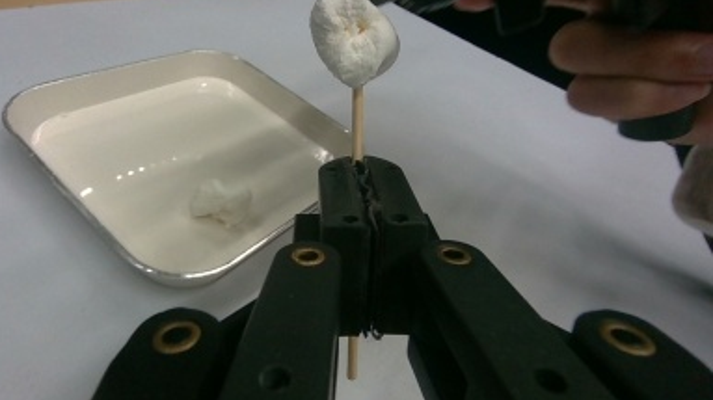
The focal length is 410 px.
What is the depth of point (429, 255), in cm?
7.3
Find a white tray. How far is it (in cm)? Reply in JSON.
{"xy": [138, 129], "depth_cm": 23.4}
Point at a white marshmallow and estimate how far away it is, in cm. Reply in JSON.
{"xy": [354, 36], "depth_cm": 10.9}
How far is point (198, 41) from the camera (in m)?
0.33
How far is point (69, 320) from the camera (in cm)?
15.0
